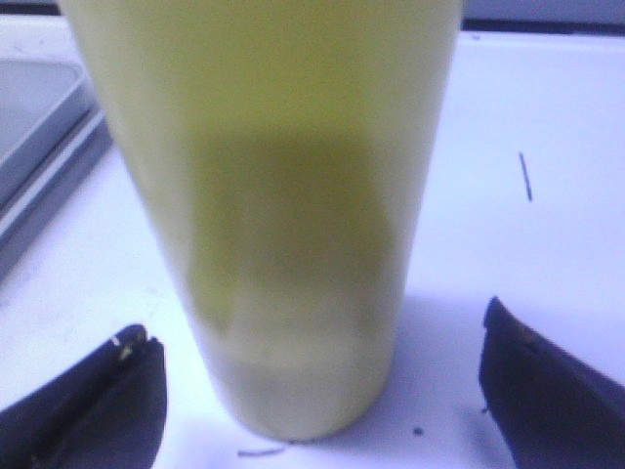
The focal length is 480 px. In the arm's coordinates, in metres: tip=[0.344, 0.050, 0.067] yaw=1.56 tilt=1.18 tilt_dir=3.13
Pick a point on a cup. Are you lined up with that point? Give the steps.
Cup: pixel (271, 122)
Going straight down, the gripper lands at: (321, 355)
Offset right in the picture ≈ -0.006 m
Offset up in the picture ≈ -0.001 m
Picture right, in the arm's axes = (cos(yaw), sin(yaw)) = (cos(1.56), sin(1.56)) = (0.011, 1.000)
Picture up, in the arm's axes = (-sin(yaw), cos(yaw)) = (-1.000, 0.011)
Move = offset right × picture right + offset up × picture up = -0.006 × (0.011, 1.000) + (-0.001) × (-1.000, 0.011) = (0.001, -0.006) m
Goal = tip + move = (0.344, 0.050) + (0.001, -0.006) = (0.345, 0.044) m
Length of the move = √(0.001² + (-0.006)²) = 0.006 m
Lined up (within 0.02 m)? 0.006 < 0.02, so yes
